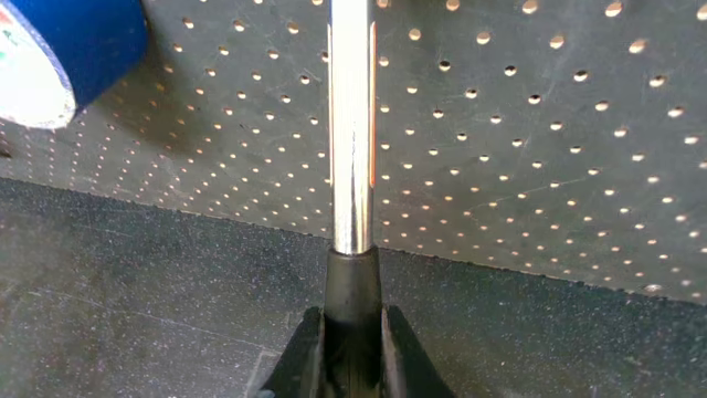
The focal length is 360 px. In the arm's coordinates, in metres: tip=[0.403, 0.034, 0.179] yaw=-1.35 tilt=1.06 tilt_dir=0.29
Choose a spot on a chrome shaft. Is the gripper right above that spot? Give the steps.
Chrome shaft: pixel (351, 123)
Spot straight below the gripper: (352, 313)
Error right in the image ≈ 0.003 m
Error up in the image ≈ 0.032 m
Image right, in the arm's axes = (cos(yaw), sin(yaw)) = (cos(-1.35), sin(-1.35)) = (0.219, -0.976)
Image up, in the arm's axes = (-sin(yaw), cos(yaw)) = (0.976, 0.219)
Move = error right × image right + error up × image up = 0.003 × (0.219, -0.976) + 0.032 × (0.976, 0.219) = (0.032, 0.004) m
New position = tip + move = (0.403, 0.034) + (0.032, 0.004) = (0.435, 0.038) m
Length of the move = √(0.032² + 0.004²) = 0.032 m
Lined up (within 0.02 m)? 0.032 ≥ 0.02, so no
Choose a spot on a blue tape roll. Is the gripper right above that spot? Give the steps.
Blue tape roll: pixel (61, 50)
Spot straight below the gripper: (352, 313)
Error right in the image ≈ -0.118 m
Error up in the image ≈ 0.099 m
Image right, in the arm's axes = (cos(yaw), sin(yaw)) = (cos(-1.35), sin(-1.35)) = (0.219, -0.976)
Image up, in the arm's axes = (-sin(yaw), cos(yaw)) = (0.976, 0.219)
Move = error right × image right + error up × image up = -0.118 × (0.219, -0.976) + 0.099 × (0.976, 0.219) = (0.071, 0.137) m
New position = tip + move = (0.403, 0.034) + (0.071, 0.137) = (0.474, 0.171) m
Length of the move = √(0.071² + 0.137²) = 0.154 m
Lined up (within 0.02 m)? 0.154 ≥ 0.02, so no
